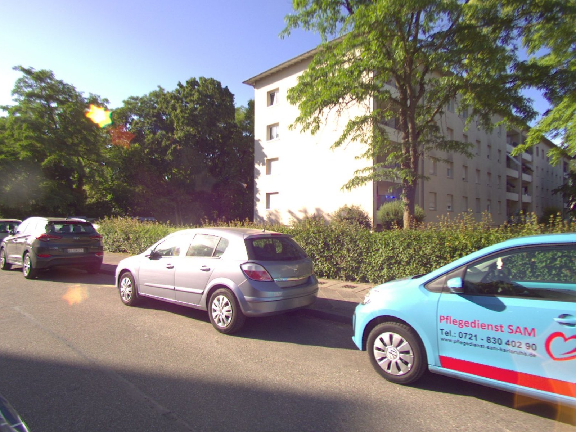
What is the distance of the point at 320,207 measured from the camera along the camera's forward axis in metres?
25.6

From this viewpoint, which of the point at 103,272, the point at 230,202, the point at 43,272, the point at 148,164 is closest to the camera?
the point at 43,272

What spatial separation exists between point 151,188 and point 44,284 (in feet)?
75.3

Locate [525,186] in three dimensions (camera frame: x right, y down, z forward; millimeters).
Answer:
(32847, -3954, 51233)

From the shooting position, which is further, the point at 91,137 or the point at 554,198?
the point at 554,198

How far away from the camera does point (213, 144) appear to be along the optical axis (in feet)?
141

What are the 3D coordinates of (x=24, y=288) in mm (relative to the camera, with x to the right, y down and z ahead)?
(-6331, 1705, 8360)

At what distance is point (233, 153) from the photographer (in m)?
35.5

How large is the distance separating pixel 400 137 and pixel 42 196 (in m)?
25.0

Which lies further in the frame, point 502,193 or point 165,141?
point 502,193

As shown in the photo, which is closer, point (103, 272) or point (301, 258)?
point (301, 258)

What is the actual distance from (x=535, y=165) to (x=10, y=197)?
198 ft

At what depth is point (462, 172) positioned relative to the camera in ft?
108

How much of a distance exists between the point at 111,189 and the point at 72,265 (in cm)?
2153

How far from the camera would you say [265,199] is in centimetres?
2986

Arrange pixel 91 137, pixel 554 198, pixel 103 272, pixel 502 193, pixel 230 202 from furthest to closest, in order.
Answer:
pixel 554 198 → pixel 502 193 → pixel 230 202 → pixel 91 137 → pixel 103 272

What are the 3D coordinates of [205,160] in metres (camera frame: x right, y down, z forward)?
(-8.52, -5.61, 36.60)

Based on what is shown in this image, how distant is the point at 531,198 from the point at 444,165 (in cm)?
4959

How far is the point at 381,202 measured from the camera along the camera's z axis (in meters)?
26.0

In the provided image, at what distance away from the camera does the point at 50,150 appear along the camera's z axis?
23.6m

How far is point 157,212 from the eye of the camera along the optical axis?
33.9 m

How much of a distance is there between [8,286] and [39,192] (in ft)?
65.3

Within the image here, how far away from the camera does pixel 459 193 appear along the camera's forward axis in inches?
1270
